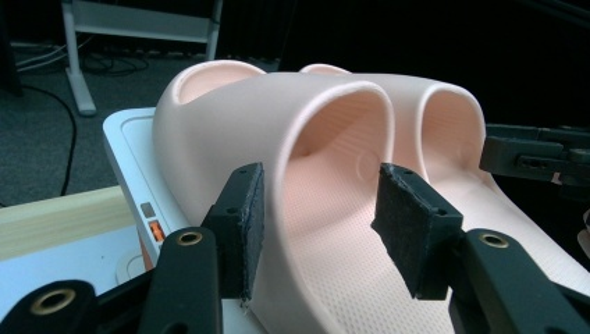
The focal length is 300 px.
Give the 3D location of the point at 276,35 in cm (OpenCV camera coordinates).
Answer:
(-15.5, -108.0, 247.0)

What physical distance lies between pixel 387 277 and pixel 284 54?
1613 mm

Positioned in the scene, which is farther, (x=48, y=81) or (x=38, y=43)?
(x=38, y=43)

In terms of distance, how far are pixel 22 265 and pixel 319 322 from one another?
29.9 cm

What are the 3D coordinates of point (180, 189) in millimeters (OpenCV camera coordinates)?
(-57, 11, 149)

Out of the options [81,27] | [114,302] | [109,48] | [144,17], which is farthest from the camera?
[109,48]

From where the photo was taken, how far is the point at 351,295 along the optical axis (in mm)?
115

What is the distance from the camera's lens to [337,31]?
4.723 ft

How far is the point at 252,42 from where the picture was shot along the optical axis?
2384 mm

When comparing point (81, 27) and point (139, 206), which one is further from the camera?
point (81, 27)

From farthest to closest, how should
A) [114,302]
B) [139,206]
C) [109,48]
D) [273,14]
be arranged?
[273,14] > [109,48] > [139,206] > [114,302]

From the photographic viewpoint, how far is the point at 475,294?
65 millimetres

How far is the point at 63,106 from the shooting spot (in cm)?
143.3

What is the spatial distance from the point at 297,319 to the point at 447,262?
0.192 feet

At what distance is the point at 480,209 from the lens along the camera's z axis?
0.19m

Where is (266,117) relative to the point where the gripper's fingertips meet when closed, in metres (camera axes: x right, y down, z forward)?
(-0.021, -0.028, 0.009)

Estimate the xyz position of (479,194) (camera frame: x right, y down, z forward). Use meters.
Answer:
(0.127, 0.018, 0.207)

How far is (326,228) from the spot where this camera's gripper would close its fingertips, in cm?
3.5

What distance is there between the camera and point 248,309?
12.0 cm

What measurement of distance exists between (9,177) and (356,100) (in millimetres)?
1412

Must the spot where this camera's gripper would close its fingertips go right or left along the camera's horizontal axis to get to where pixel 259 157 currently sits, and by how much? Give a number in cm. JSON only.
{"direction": "left", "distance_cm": 2.1}

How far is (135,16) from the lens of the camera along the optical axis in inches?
64.01

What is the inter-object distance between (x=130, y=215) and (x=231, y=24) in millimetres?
2149

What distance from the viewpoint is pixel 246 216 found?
0.227ft

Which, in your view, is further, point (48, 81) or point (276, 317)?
point (48, 81)

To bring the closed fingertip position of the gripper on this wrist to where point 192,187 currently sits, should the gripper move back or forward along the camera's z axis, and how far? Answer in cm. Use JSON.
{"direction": "forward", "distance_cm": 2.7}
